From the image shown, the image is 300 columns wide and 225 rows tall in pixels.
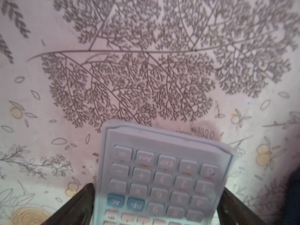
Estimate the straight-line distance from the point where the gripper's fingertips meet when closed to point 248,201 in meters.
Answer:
0.07

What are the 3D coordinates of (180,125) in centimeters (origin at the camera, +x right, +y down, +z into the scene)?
(2.0, 0.9, 8.4)

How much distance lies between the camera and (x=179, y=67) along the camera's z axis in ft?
0.25

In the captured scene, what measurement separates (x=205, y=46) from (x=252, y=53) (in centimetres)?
2.8

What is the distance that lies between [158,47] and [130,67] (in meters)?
0.02

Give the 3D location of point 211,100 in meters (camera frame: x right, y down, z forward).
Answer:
(0.040, -0.007, 0.080)

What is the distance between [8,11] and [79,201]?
11.1 cm

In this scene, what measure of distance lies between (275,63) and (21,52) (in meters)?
0.15

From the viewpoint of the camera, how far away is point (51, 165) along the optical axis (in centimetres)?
9.5

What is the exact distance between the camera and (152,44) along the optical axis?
0.08m

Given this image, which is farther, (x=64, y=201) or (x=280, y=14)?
(x=64, y=201)

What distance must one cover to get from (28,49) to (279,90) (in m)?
0.16

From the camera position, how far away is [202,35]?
7.4 centimetres

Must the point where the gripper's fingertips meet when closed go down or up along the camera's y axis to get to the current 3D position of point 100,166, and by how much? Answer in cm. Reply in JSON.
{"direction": "up", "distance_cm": 2.3}

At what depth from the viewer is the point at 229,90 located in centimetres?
7.8

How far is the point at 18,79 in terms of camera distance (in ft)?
0.28

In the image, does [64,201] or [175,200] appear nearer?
[175,200]

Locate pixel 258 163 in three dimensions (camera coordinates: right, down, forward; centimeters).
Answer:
(7.8, 3.5, 8.6)

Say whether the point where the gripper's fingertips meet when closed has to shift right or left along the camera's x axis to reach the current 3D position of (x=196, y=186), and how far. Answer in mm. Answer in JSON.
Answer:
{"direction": "right", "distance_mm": 26}

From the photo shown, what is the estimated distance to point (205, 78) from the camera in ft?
0.26

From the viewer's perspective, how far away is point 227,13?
0.233ft

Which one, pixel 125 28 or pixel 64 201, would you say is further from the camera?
pixel 64 201

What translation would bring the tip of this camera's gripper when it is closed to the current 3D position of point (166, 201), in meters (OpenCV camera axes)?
(0.008, -0.001, -0.013)

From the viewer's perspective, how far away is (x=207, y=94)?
80 millimetres

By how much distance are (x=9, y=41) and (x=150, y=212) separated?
0.13m
